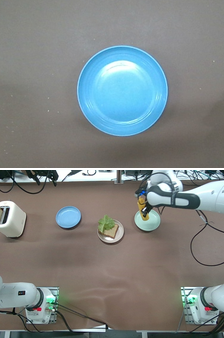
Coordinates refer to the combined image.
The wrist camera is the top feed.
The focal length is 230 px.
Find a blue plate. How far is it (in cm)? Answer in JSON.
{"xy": [122, 91], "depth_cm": 52.0}
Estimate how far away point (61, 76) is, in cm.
52.2
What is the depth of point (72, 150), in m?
0.557
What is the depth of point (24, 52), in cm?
51.1
